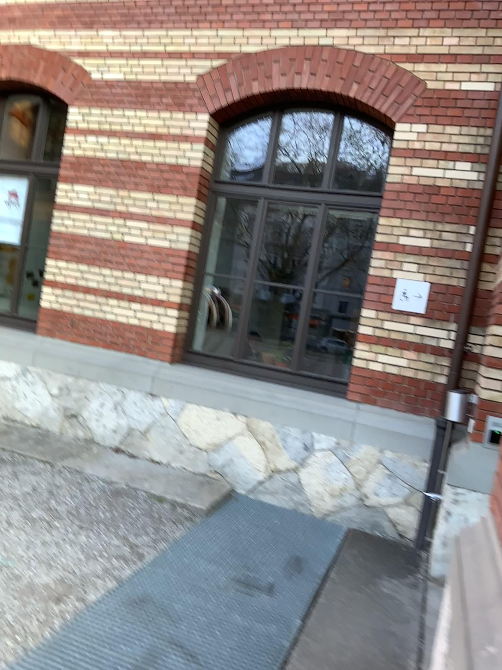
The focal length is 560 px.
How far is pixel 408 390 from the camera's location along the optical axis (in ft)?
14.9

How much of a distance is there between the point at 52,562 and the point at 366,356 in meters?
2.79

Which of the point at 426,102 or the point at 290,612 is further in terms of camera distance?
the point at 426,102

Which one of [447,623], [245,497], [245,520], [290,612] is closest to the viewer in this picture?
[447,623]

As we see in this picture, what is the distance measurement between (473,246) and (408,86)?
1.44 m

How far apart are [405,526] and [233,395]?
69.8 inches

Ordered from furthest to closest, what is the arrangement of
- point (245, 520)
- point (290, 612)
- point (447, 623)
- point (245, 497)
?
point (245, 497)
point (245, 520)
point (290, 612)
point (447, 623)

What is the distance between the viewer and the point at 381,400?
4.61 m

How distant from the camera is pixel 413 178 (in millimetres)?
4562

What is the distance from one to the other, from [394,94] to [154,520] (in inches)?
153

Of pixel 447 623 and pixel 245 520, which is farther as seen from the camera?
pixel 245 520

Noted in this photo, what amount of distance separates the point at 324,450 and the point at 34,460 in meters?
2.44

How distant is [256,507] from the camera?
15.2 feet

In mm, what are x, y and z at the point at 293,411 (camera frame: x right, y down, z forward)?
(365, 709, 4738)

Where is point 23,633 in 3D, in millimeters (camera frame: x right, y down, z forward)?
(-1050, 1415, 2574)

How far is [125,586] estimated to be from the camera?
10.1ft

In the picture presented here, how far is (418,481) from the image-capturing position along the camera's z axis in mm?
4391

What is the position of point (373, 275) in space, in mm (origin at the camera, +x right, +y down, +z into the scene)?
(1034, -441, 4641)

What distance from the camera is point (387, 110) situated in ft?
15.4

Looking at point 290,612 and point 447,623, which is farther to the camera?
point 290,612

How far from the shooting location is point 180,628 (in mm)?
2785

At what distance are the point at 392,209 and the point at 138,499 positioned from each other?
10.2ft

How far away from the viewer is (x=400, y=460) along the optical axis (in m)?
4.44
